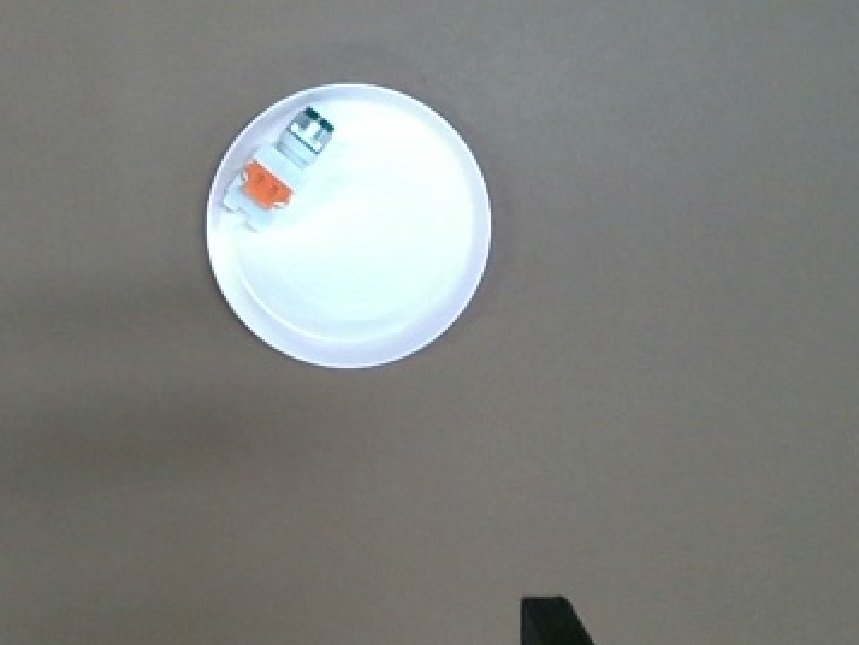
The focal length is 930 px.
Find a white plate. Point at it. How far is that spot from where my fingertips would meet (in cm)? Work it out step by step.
Where the fingertips would meet: at (247, 617), depth: about 16.4 cm
White plate: at (376, 263), depth: about 62.1 cm
Forward = object depth - fingertip depth = 62.1 - 16.4 = 45.7 cm
Right of the fingertips: about 5.6 cm
Down from the fingertips: about -7.0 cm
Straight-line distance = sqrt(forward^2 + right^2 + down^2) = sqrt(45.7^2 + 5.6^2 + (-7.0)^2) = 46.6 cm
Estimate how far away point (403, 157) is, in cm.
61.3
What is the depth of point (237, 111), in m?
0.613
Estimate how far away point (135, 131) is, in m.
0.616
